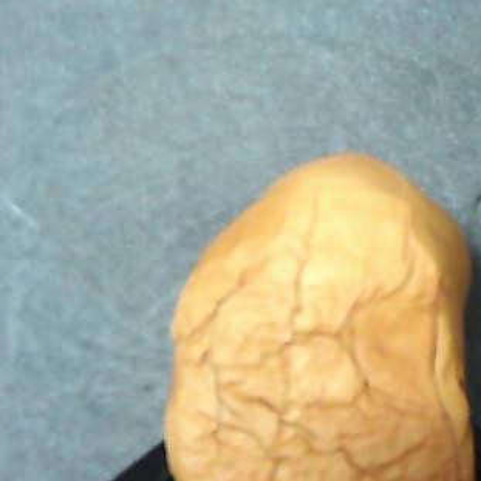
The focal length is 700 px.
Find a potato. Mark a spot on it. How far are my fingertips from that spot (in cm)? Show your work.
Where the fingertips would meet: pixel (327, 450), depth ≈ 12.3 cm
Potato: pixel (319, 407), depth ≈ 9.2 cm
Forward = object depth - fingertip depth = 9.2 - 12.3 = -3.1 cm
Right of the fingertips ≈ -0.1 cm
Down from the fingertips ≈ -1.3 cm
Straight-line distance = √(forward² + right² + down²) = √((-3.1)² + (-0.1)² + (-1.3)²) = 3.4 cm
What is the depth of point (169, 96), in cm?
15.9
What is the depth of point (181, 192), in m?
0.155
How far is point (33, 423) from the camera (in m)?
0.148
